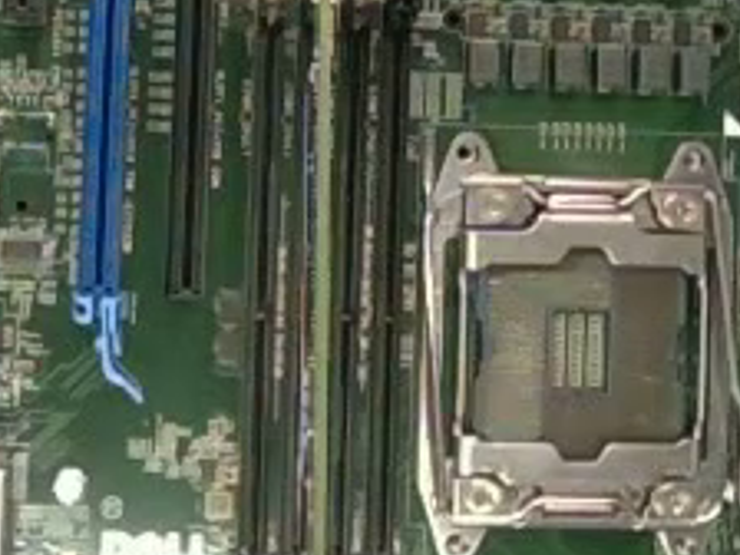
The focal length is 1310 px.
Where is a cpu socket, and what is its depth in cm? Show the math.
Pixel: (573, 378)
Edge pixels: (579, 180), (579, 526)
Size in pixels = 526 - 180 = 346 px
Physical size: about 8.4 cm
Distance = focal length * physical size / size in pixels = 1310 * 8.4 / 346 = 31.8 cm
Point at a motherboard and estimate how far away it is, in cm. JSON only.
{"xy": [183, 163], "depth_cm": 31.6}
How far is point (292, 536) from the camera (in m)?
0.312
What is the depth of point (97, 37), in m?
0.312
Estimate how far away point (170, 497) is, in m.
0.313
